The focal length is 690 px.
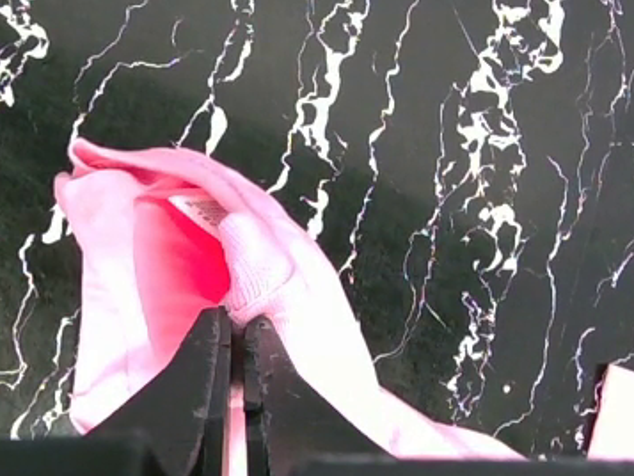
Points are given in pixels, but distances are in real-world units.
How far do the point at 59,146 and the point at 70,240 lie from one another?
47mm

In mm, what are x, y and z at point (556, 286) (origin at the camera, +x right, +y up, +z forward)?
(146, -30, 439)

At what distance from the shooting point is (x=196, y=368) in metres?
0.110

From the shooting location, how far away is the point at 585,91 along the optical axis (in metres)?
0.463

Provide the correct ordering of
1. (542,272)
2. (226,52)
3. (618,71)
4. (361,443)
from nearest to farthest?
(361,443)
(226,52)
(542,272)
(618,71)

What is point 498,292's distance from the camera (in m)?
0.423

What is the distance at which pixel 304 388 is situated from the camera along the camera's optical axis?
0.339 feet

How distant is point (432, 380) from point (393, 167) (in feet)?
0.405

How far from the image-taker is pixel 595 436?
1.442 feet

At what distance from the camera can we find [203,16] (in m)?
0.369

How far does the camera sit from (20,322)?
0.318 m

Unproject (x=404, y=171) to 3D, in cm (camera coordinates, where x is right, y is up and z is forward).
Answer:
(4.9, 3.8, 40.6)

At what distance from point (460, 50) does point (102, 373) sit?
0.281 meters

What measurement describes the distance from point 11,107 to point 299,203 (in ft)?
0.511

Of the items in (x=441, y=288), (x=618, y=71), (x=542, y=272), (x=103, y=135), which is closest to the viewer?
(x=103, y=135)

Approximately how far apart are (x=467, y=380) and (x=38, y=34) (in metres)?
0.301

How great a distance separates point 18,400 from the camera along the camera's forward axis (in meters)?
0.314

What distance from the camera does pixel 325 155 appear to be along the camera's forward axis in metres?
0.388

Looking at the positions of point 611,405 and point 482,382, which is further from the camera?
point 611,405

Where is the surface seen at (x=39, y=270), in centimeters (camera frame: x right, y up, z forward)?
(-13.4, -1.6, 32.4)

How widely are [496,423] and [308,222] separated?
0.536 feet

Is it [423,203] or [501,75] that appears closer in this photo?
[423,203]
